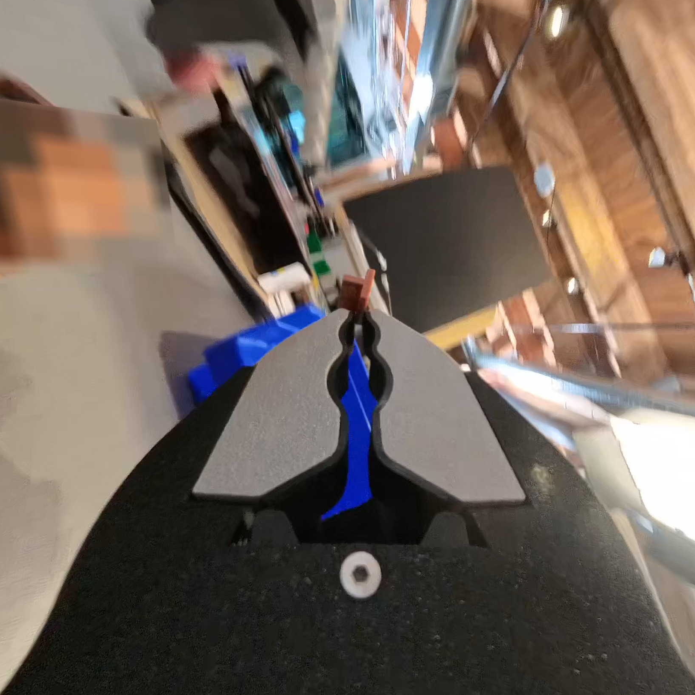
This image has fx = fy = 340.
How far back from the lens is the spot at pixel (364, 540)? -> Approximately 17.7 cm.
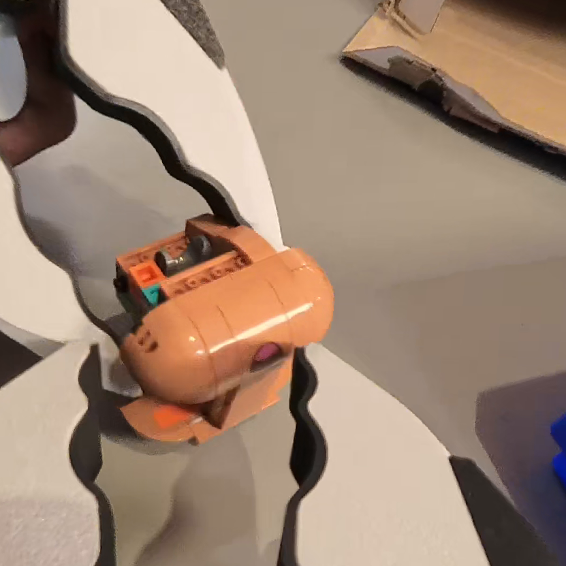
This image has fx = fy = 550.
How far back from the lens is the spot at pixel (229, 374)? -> Approximately 13.6 cm.
